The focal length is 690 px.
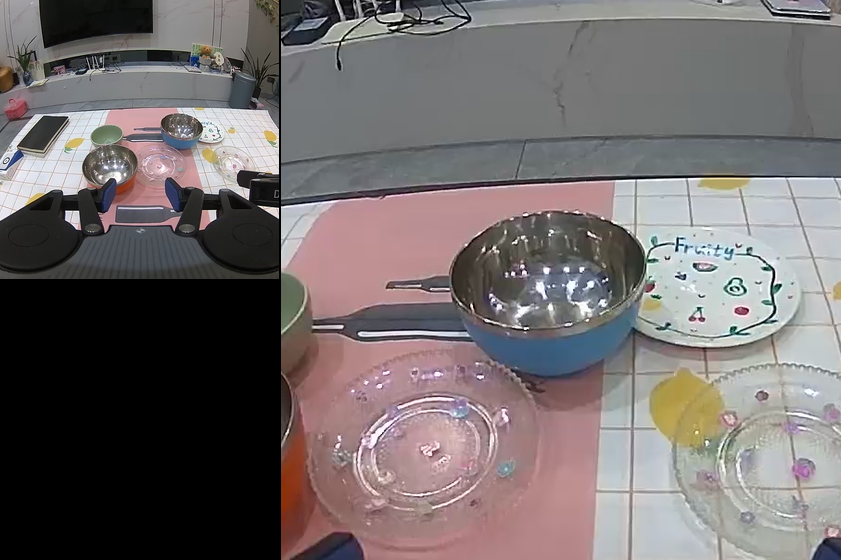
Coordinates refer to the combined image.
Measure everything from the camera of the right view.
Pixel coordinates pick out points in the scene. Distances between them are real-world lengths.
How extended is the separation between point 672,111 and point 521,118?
1.157 ft

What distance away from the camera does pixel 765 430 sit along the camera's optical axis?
408 mm

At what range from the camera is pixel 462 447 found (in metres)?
0.420

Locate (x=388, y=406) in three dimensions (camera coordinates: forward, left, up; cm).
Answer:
(45.3, 11.7, -8.3)

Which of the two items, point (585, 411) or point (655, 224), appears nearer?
point (585, 411)

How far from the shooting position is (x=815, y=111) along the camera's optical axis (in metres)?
1.547

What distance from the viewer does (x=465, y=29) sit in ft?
4.948

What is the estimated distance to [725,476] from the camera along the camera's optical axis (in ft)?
1.265

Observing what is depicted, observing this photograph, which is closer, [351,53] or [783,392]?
[783,392]

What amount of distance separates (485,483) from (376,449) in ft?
0.259

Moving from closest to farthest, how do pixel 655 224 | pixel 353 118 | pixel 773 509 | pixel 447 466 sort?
pixel 773 509, pixel 447 466, pixel 655 224, pixel 353 118

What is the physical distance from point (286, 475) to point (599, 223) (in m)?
0.262

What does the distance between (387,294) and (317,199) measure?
3.706ft

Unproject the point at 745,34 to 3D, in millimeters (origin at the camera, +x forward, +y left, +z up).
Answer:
(1461, -404, 562)

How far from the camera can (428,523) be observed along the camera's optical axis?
0.376m

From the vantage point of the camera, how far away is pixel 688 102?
1.571m

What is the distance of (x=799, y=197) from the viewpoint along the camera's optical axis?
62.5 centimetres
